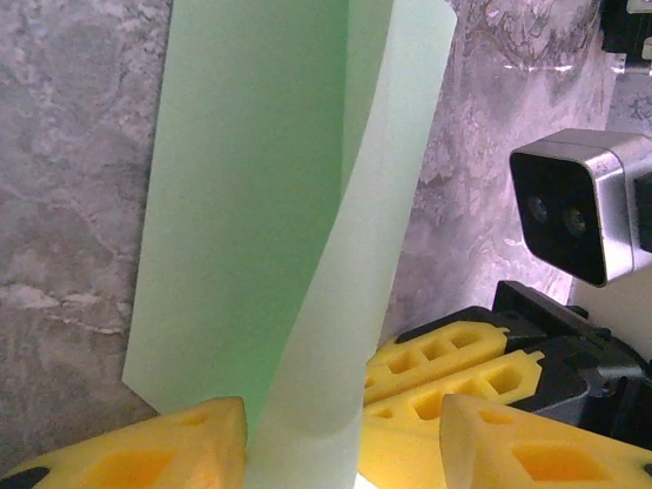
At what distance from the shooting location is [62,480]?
0.202ft

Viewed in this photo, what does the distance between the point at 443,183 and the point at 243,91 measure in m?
0.111

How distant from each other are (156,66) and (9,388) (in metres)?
0.055

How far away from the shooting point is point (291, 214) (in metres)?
0.092

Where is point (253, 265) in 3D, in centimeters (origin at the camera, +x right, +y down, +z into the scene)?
(-1.4, 0.4, 9.0)

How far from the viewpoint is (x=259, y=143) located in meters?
0.086

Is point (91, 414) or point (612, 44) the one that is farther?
point (612, 44)

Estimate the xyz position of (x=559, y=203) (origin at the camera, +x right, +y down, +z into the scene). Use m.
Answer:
(0.072, -0.013, 0.141)

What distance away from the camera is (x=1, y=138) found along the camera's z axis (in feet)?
0.202

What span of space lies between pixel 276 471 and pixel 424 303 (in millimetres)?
102

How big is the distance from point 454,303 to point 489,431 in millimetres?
152

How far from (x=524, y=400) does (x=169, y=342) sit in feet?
0.312

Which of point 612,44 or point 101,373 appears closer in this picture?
point 101,373

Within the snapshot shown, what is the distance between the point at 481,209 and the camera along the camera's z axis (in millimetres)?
217

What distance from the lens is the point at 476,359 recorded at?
148 millimetres

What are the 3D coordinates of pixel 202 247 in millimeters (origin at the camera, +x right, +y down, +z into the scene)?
(-23, 1, 86)

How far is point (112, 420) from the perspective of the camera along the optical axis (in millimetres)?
86

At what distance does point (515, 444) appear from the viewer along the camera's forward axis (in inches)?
2.69

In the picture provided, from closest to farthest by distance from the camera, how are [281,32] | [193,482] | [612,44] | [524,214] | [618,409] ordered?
1. [193,482]
2. [281,32]
3. [618,409]
4. [524,214]
5. [612,44]

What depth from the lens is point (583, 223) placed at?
13.3 centimetres

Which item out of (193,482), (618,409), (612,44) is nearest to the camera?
(193,482)

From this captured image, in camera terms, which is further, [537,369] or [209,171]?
[537,369]

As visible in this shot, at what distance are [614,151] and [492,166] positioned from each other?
0.090 m
